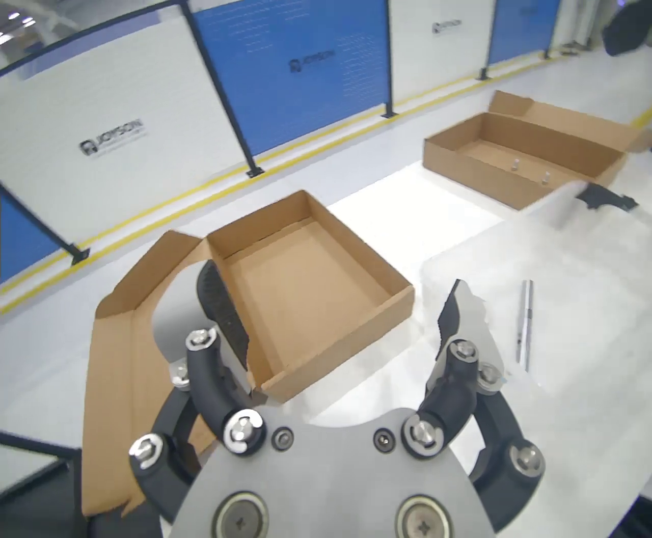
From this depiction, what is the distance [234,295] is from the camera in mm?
412

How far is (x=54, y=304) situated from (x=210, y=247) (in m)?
1.570

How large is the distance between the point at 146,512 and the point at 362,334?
324 millimetres

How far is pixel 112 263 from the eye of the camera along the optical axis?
4.786 ft

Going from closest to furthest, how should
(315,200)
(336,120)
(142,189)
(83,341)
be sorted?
(315,200) → (83,341) → (142,189) → (336,120)

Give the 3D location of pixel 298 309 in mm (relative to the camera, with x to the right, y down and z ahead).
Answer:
(-27, 64, 389)

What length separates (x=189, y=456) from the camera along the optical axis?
2.93 inches

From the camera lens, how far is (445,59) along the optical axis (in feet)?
6.822

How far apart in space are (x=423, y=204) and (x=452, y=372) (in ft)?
1.564

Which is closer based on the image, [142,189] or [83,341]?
[83,341]

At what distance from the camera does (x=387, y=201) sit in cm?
51.6

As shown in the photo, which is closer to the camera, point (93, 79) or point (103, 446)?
point (103, 446)

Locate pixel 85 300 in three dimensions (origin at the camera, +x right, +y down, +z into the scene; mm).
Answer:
(-1234, 170, 1235)

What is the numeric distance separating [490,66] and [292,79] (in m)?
2.184

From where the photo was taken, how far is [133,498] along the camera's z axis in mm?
247

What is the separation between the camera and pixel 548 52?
242.8 centimetres

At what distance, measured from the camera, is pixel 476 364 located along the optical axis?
0.255 feet

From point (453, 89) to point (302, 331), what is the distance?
2.965 meters

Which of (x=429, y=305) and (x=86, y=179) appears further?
(x=86, y=179)

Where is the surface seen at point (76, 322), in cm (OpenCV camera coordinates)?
(-117.9, 26.2, 112.9)

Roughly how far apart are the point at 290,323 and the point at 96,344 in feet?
1.049

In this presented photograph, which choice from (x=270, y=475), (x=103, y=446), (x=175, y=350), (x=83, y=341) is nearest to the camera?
(x=270, y=475)

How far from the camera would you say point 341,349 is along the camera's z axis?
0.965 ft
